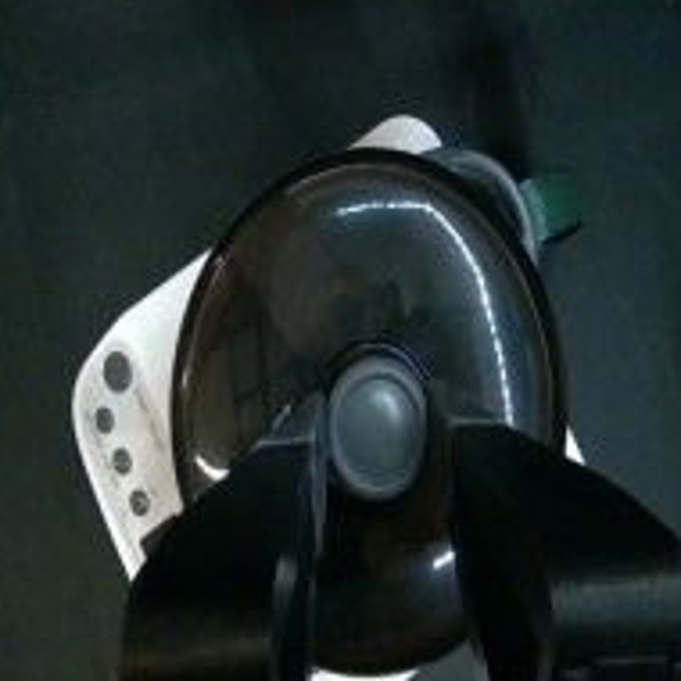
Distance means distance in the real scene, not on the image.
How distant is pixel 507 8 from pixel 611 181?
8.3cm

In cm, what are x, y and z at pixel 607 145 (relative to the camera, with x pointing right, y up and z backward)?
(13.3, 7.3, -27.7)

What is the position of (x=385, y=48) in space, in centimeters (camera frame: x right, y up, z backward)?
(2.2, 10.7, -27.4)

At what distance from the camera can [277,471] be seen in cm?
10.1

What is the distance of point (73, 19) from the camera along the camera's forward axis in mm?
266

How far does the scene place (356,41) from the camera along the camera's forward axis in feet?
0.899

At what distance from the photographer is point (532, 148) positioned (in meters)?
0.274

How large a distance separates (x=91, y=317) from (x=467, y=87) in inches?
7.65

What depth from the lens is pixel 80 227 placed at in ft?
0.840

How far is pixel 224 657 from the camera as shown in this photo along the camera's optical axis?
71mm

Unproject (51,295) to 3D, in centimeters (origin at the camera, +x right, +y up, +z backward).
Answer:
(-12.8, 1.5, -25.2)

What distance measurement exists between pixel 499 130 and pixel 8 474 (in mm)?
253

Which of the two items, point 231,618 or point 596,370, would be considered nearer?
point 231,618

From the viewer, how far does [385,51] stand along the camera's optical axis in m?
0.274

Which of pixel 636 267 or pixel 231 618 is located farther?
pixel 636 267

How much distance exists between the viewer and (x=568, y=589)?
0.234 feet

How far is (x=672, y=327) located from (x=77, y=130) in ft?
0.954

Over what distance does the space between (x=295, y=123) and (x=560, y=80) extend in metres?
0.133

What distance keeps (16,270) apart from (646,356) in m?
0.294

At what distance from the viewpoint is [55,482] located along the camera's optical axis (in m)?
0.244

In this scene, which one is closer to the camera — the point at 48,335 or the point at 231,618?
the point at 231,618
